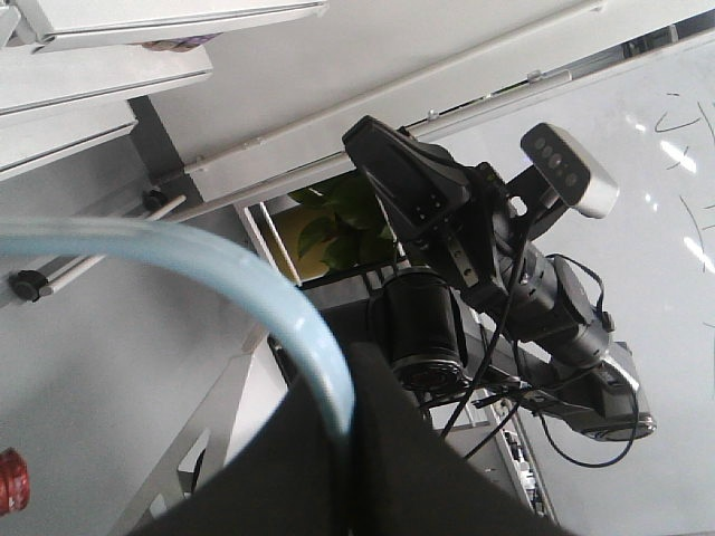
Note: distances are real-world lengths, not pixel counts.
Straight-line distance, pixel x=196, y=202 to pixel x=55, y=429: 71.2 centimetres.
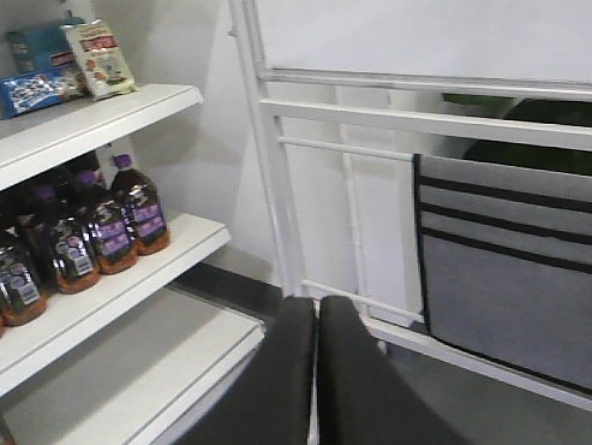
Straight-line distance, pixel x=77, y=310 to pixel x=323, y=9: 69.4 centimetres.
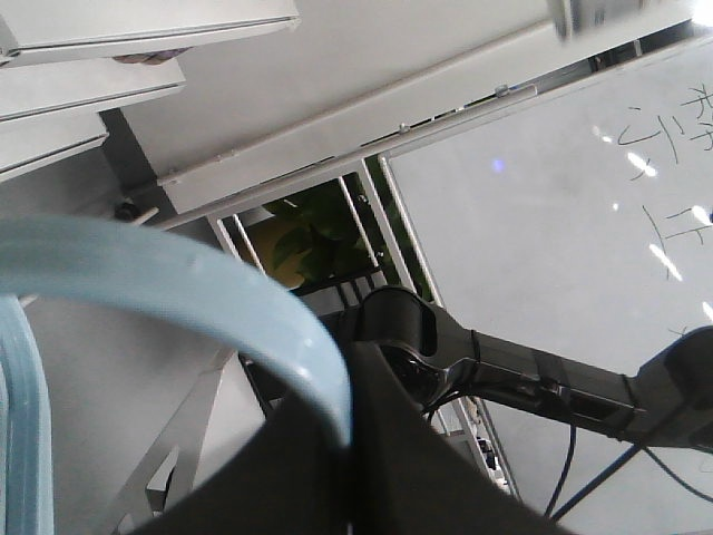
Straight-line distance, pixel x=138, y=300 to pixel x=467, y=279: 113.6 centimetres.
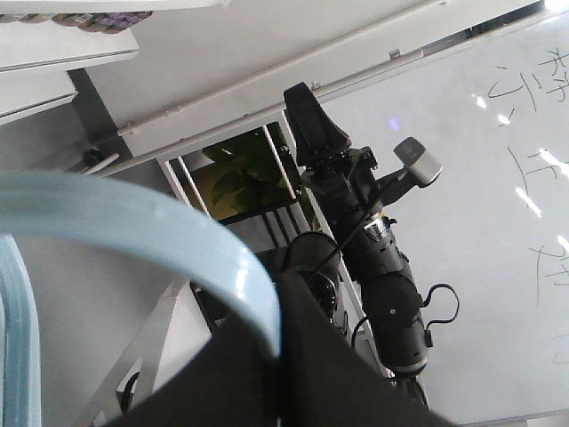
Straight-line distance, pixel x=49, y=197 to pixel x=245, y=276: 3.6 centimetres.
